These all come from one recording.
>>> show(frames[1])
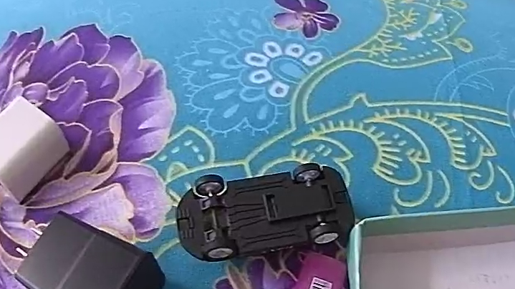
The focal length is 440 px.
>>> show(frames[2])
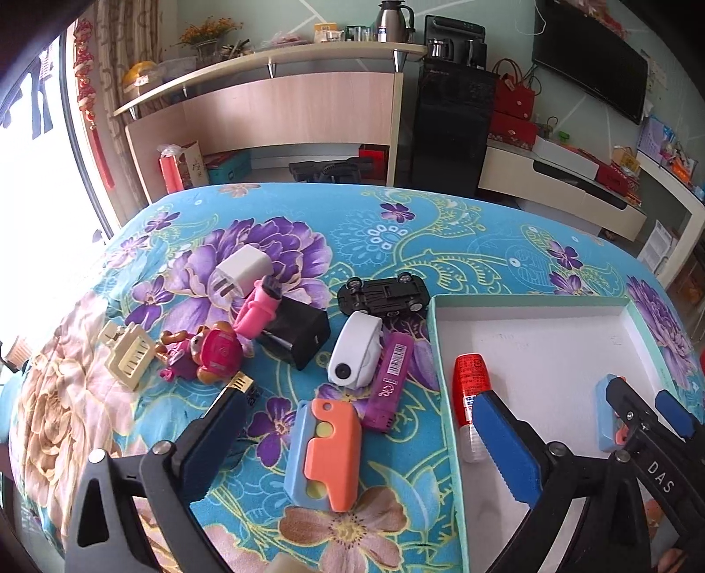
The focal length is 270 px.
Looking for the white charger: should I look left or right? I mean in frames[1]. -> Left
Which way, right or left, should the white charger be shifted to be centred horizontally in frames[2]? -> Right
